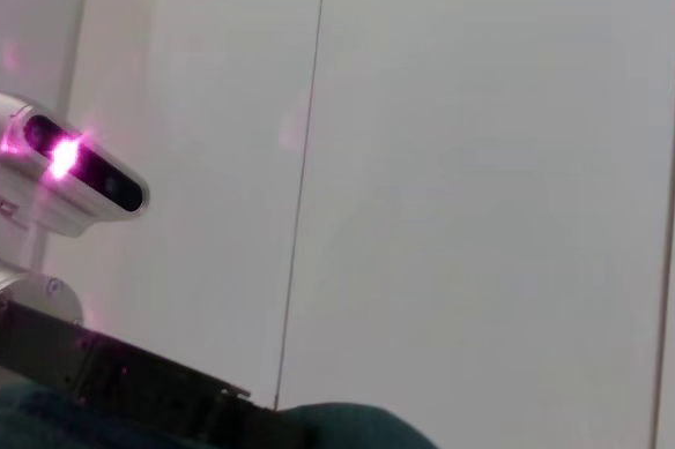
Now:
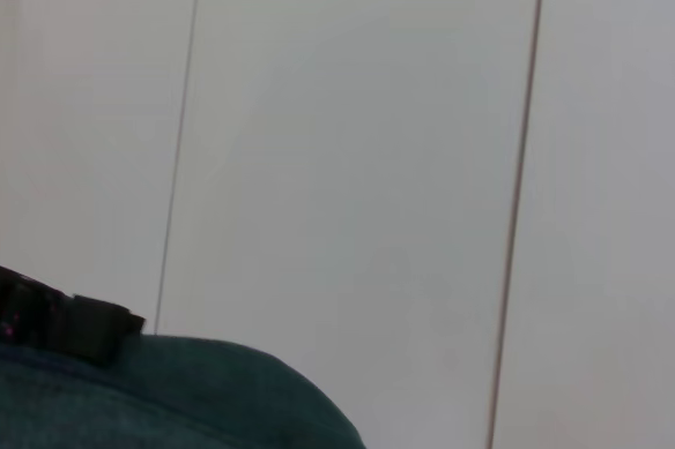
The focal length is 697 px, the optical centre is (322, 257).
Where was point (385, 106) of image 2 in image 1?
[518, 147]
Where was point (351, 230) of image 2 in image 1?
[484, 274]
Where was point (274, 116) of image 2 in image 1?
[398, 159]
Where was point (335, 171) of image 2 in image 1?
[465, 214]
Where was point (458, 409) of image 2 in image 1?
out of view
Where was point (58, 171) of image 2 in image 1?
[185, 217]
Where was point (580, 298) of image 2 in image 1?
out of view
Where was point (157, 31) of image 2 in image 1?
[280, 81]
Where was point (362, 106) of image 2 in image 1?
[492, 148]
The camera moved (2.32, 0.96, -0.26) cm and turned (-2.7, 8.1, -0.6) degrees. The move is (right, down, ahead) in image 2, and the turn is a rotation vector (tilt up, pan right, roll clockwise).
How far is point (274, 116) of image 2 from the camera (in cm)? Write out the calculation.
Match in image 1: (398, 159)
Lens distortion: small
Without the rotation = (398, 159) rotated by (2.7, -8.1, 0.6) degrees = (301, 126)
Disparity in x = 301 − 274 = 27 px
Pixels from centre = 301 − 322 = -21 px
Depth = (focal length × move right − pixels from centre × move ahead) ÷ disparity = (697 × 2.32 − (-21) × (-0.26)) ÷ 27 = (1617.04 − 5.46) ÷ 27 = 1611.58 ÷ 27 = 59.7 cm
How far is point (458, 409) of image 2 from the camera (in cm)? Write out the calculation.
Match in image 1: out of view, so can't triangulate
Depth by eye ≈ 45.8 cm
